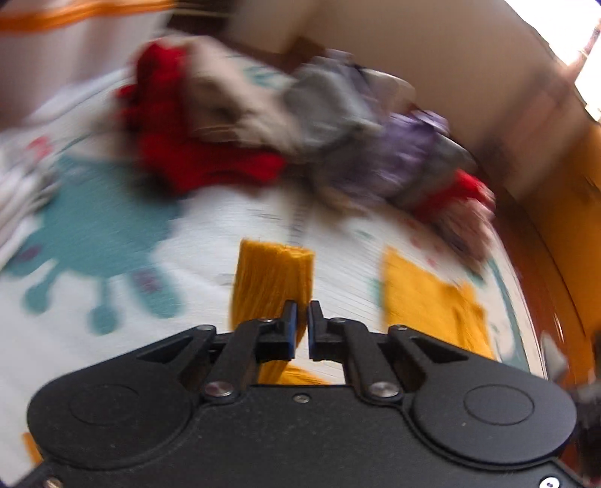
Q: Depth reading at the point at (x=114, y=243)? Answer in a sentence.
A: The camera is 222 millimetres from the point at (x=114, y=243).
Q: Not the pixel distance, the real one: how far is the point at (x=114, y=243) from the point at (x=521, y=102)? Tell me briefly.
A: About 1881 millimetres.
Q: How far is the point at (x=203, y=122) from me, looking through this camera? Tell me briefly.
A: About 288 millimetres from the camera.
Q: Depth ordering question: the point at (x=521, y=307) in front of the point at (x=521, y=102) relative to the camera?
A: Yes
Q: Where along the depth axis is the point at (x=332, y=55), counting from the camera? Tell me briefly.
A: 443 millimetres, roughly.
